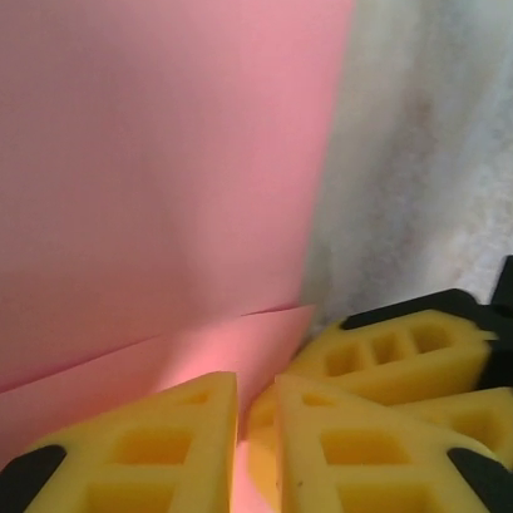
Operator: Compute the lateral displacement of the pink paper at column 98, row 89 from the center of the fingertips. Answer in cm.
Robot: Looks like 2.3 cm to the left.
